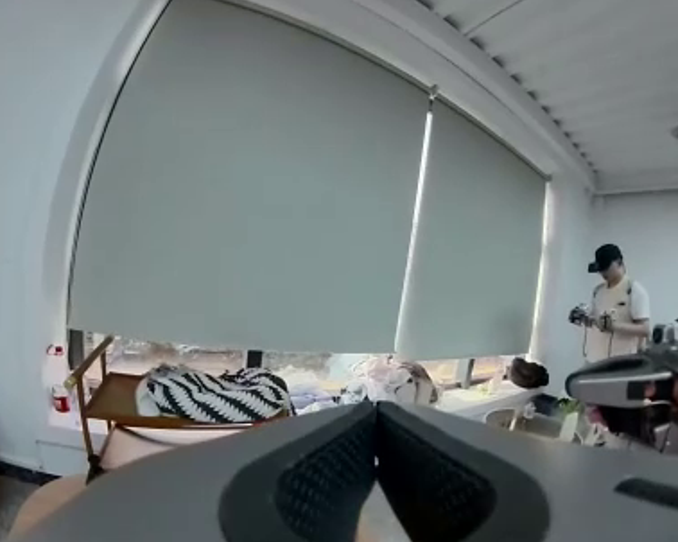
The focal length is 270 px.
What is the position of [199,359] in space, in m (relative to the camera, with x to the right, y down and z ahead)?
(-0.851, 0.532, 1.545)

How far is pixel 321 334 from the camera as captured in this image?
1.445 meters

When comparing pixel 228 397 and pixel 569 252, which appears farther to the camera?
pixel 569 252

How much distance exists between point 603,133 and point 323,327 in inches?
118.38

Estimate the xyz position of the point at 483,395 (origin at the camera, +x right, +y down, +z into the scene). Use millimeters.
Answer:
(1135, 1011, 1867)

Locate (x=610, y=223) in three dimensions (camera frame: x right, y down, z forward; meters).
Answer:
(3.184, -0.586, 2.268)

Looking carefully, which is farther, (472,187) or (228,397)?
(472,187)

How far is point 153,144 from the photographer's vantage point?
1.077m

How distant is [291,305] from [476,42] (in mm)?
2103

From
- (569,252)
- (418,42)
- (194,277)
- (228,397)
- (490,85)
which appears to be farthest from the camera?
(569,252)

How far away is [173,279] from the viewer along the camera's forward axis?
115.8 centimetres

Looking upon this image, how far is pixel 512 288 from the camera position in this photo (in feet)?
6.814

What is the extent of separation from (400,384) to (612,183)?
11.222 feet

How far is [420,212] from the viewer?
164.5 centimetres

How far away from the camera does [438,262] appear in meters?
1.727

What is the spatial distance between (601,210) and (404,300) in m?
3.004

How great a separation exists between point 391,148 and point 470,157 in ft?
2.387

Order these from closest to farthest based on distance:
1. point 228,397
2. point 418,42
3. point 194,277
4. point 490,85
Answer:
point 228,397
point 194,277
point 418,42
point 490,85

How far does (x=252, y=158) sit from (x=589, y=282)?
3603 millimetres

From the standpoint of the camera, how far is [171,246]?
114.7 centimetres

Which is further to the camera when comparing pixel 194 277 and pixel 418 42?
pixel 418 42

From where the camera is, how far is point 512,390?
1953mm

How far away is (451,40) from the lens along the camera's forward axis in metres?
1.321
